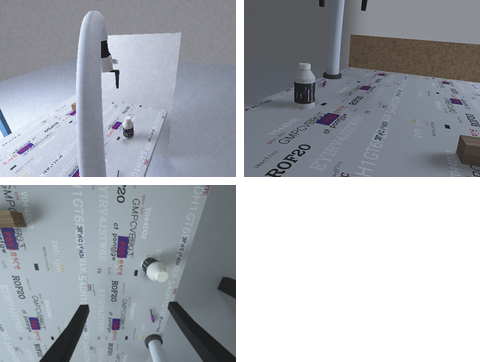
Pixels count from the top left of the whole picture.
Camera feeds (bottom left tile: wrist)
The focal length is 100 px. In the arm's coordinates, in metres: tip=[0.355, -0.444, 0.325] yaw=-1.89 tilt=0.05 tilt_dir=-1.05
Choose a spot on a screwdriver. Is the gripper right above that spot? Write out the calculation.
Screwdriver: pixel (152, 317)
Where the gripper would land: (119, 257)
Gap right in the image ≈ 0.140 m
Gap up in the image ≈ -0.272 m
Image right, in the arm's axes = (cos(yaw), sin(yaw)) = (cos(-1.89), sin(-1.89)) = (-0.314, -0.949)
Image up, in the arm's axes = (-sin(yaw), cos(yaw)) = (0.949, -0.314)
Move = gap right × image right + gap up × image up = 0.140 × (-0.314, -0.949) + (-0.272) × (0.949, -0.314) = (-0.302, -0.047) m
New position = tip + move = (0.355, -0.444) + (-0.302, -0.047) = (0.053, -0.491) m
Length of the move = √((-0.302)² + (-0.047)²) = 0.306 m
Lined up (within 0.02 m)? 0.306 ≥ 0.02, so no
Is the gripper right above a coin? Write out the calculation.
Coin: pixel (112, 249)
Where the gripper would land: (119, 257)
Gap right in the image ≈ -0.022 m
Gap up in the image ≈ 0.029 m
Image right, in the arm's axes = (cos(yaw), sin(yaw)) = (cos(-1.89), sin(-1.89)) = (-0.314, -0.949)
Image up, in the arm's axes = (-sin(yaw), cos(yaw)) = (0.949, -0.314)
Move = gap right × image right + gap up × image up = -0.022 × (-0.314, -0.949) + 0.029 × (0.949, -0.314) = (0.034, 0.012) m
New position = tip + move = (0.355, -0.444) + (0.034, 0.012) = (0.389, -0.432) m
Length of the move = √(0.034² + 0.012²) = 0.036 m
Lined up (within 0.02 m)? 0.036 ≥ 0.02, so no
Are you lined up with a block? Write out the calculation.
Block: pixel (3, 219)
Where the gripper would land: (119, 257)
Gap right in the image ≈ -0.299 m
Gap up in the image ≈ 0.115 m
Image right, in the arm's axes = (cos(yaw), sin(yaw)) = (cos(-1.89), sin(-1.89)) = (-0.314, -0.949)
Image up, in the arm's axes = (-sin(yaw), cos(yaw)) = (0.949, -0.314)
Move = gap right × image right + gap up × image up = -0.299 × (-0.314, -0.949) + 0.115 × (0.949, -0.314) = (0.203, 0.248) m
New position = tip + move = (0.355, -0.444) + (0.203, 0.248) = (0.558, -0.196) m
Length of the move = √(0.203² + 0.248²) = 0.320 m
Lined up (within 0.02 m)? 0.320 ≥ 0.02, so no
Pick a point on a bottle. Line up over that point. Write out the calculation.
Bottle: pixel (154, 269)
Where the gripper would land: (119, 257)
Gap right in the image ≈ 0.092 m
Gap up in the image ≈ -0.014 m
Image right, in the arm's axes = (cos(yaw), sin(yaw)) = (cos(-1.89), sin(-1.89)) = (-0.314, -0.949)
Image up, in the arm's axes = (-sin(yaw), cos(yaw)) = (0.949, -0.314)
Move = gap right × image right + gap up × image up = 0.092 × (-0.314, -0.949) + (-0.014) × (0.949, -0.314) = (-0.042, -0.083) m
New position = tip + move = (0.355, -0.444) + (-0.042, -0.083) = (0.313, -0.527) m
Length of the move = √((-0.042)² + (-0.083)²) = 0.093 m
Lined up already (within 0.02 m)? 0.093 ≥ 0.02, so no
